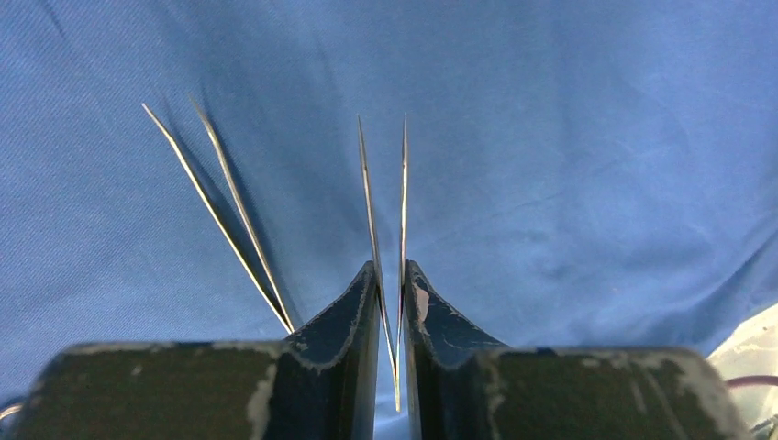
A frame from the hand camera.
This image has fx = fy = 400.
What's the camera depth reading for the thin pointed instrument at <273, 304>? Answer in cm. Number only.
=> 15.6
